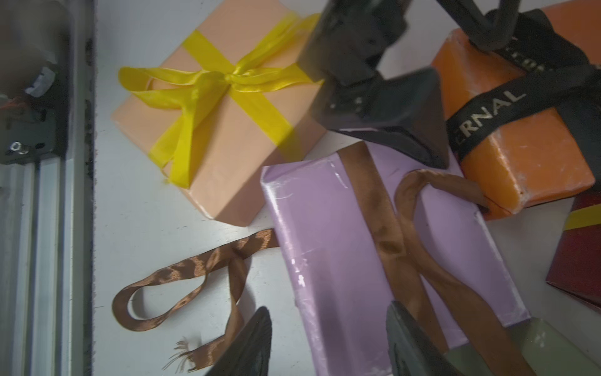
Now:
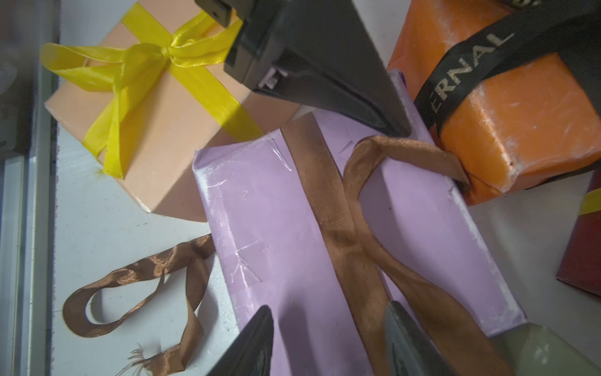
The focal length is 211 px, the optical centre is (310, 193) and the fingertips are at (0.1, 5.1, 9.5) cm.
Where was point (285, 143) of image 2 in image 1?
[342, 167]
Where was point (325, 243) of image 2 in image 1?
[377, 251]
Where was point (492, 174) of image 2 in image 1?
[505, 199]
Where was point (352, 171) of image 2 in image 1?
[403, 195]
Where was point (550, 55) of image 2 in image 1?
[549, 109]
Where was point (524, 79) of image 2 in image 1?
[531, 127]
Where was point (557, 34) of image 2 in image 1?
[557, 95]
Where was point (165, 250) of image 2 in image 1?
[206, 251]
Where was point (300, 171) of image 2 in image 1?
[356, 191]
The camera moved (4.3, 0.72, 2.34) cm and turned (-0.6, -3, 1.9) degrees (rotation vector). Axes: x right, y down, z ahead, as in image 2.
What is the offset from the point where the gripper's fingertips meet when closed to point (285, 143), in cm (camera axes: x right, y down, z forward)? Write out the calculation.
Same point in image 1: (342, 167)
Lens distortion: small
Corrected for the turn = (342, 167) rotated by (0.6, 3, -1.9) degrees = (353, 163)
Shift in x = 353 - 285 = 68 px
Pixels from centre = 353 - 310 = 43 px
Depth = (focal length * move right - pixels from centre * move ahead) / shift = (211 * 4.3 - 43 * 2.34) / 68 = (907.3 - 100.62) / 68 = 806.68 / 68 = 11.9 cm
Right of the camera ≈ -1.4 cm
Down from the camera ≈ -2.6 cm
Offset = (right, down, depth) - fingertips = (-1.4, -2.6, 11.9) - (0.1, 5.1, 9.5) = (-1.5, -7.7, 2.4) cm
If I closed now, would that point be between the fingertips? no
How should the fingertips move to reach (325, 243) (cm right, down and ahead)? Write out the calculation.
Same point in image 1: (377, 251)
Lens distortion: small
Corrected for the turn = (377, 251) rotated by (0.6, 3, -1.9) degrees = (391, 247)
Shift in x = 391 - 325 = 66 px
Pixels from centre = 391 - 310 = 81 px
Depth = (focal length * move right - pixels from centre * move ahead) / shift = (211 * 4.3 - 81 * 2.34) / 66 = (907.3 - 189.54) / 66 = 717.76 / 66 = 10.9 cm
Right of the camera ≈ 0.8 cm
Down from the camera ≈ 2.4 cm
Offset = (right, down, depth) - fingertips = (0.8, 2.4, 10.9) - (0.1, 5.1, 9.5) = (0.7, -2.7, 1.4) cm
If I closed now, would that point be between the fingertips? no
